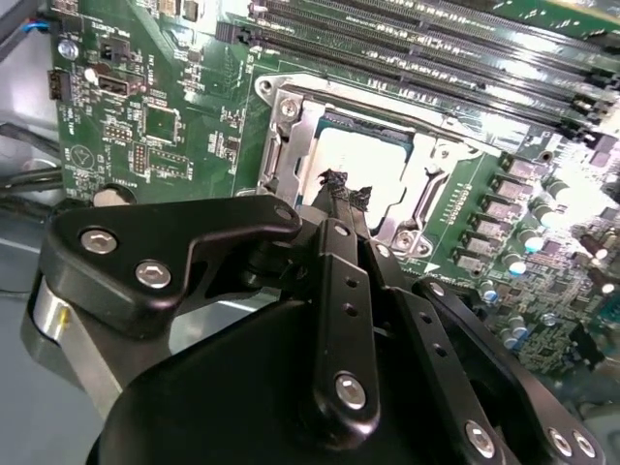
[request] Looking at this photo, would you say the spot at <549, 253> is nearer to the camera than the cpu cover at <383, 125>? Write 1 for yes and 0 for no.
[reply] 0
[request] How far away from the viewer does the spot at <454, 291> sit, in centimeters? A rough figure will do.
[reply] About 20 centimeters
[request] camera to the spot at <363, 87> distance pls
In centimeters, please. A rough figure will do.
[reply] About 16 centimeters
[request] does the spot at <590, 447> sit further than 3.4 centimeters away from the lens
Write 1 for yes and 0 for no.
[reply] 1
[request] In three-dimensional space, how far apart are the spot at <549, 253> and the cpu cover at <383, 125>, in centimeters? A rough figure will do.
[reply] About 11 centimeters
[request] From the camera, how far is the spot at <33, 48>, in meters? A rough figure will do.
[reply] About 0.18 meters
